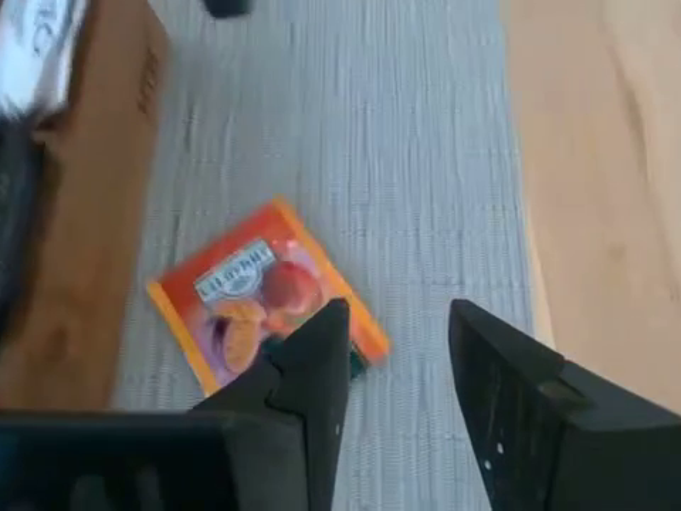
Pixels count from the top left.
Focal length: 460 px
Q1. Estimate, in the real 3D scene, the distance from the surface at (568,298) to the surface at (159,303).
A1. 0.160m.

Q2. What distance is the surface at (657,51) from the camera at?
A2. 0.202m.

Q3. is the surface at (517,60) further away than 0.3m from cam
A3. No.

